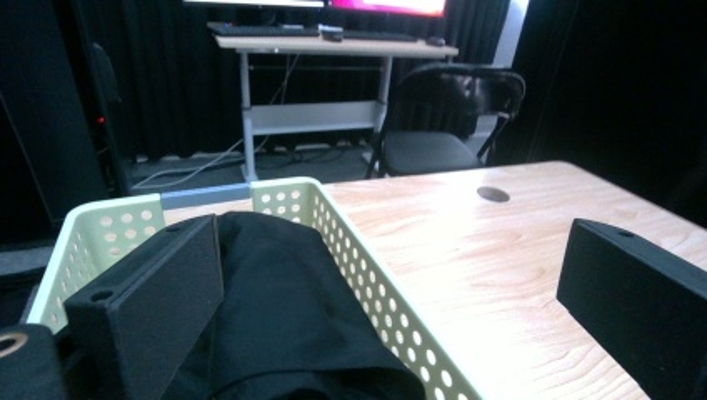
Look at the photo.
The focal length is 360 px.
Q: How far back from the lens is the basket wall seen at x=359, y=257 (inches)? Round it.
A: about 11 in
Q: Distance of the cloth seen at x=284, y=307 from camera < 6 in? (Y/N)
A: N
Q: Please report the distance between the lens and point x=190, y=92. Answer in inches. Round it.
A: about 75 in
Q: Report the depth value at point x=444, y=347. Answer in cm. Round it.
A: about 20 cm
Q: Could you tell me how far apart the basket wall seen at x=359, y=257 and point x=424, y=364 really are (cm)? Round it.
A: about 10 cm
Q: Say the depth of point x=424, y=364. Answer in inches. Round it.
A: about 9 in
